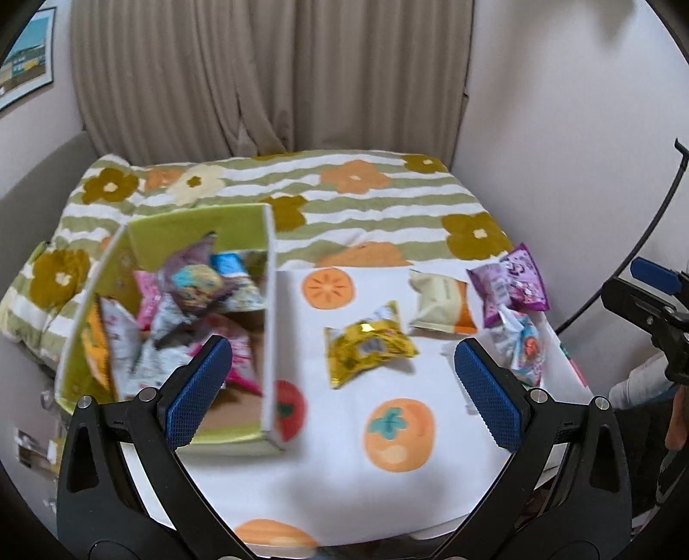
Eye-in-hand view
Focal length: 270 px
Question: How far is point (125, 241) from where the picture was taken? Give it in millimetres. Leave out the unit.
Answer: 313

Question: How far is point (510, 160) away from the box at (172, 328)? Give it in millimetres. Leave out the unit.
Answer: 1229

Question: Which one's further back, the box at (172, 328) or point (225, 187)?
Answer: point (225, 187)

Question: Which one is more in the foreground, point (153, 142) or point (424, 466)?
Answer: point (424, 466)

